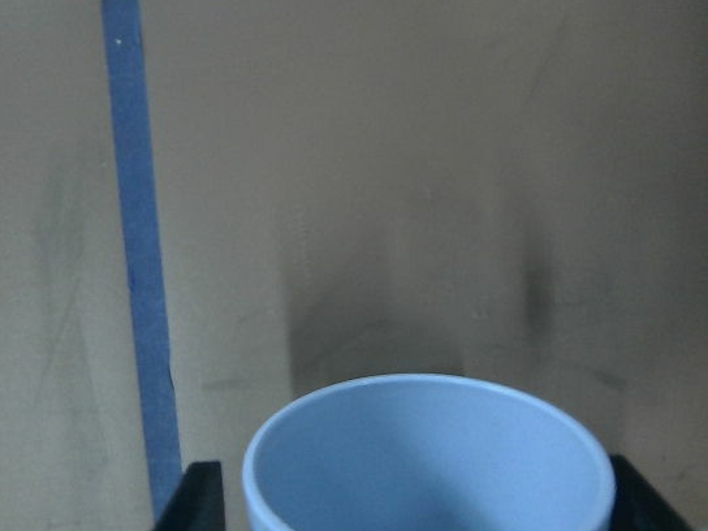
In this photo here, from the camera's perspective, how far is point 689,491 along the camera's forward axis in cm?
18.0

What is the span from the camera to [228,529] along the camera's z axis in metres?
0.182

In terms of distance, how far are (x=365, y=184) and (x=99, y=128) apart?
7.4 centimetres

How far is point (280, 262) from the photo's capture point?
0.557 ft

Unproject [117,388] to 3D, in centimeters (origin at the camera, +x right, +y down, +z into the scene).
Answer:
(-6.8, 3.5, 17.5)

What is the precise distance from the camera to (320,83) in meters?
0.163

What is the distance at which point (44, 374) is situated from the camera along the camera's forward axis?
175 millimetres

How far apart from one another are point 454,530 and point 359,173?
98mm

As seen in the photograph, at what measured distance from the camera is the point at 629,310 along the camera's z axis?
0.564ft

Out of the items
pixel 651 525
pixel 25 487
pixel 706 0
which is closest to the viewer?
pixel 651 525

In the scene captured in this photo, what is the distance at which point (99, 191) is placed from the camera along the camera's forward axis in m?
0.167

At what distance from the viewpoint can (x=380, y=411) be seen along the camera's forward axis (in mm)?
163

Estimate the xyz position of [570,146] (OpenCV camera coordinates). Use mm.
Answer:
(60, -33, 165)

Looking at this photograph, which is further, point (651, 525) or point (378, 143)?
point (378, 143)

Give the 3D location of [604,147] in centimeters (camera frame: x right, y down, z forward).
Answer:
(6.9, -3.2, 16.5)

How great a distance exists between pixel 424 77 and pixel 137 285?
0.323 feet

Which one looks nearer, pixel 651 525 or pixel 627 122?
pixel 651 525

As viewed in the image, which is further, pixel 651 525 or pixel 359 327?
pixel 359 327

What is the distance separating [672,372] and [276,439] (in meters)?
0.114

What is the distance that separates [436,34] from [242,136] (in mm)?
59

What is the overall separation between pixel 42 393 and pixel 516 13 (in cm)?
17.0

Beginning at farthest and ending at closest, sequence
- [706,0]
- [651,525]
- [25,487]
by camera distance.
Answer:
[25,487] → [706,0] → [651,525]

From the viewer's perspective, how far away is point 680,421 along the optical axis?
0.177 metres
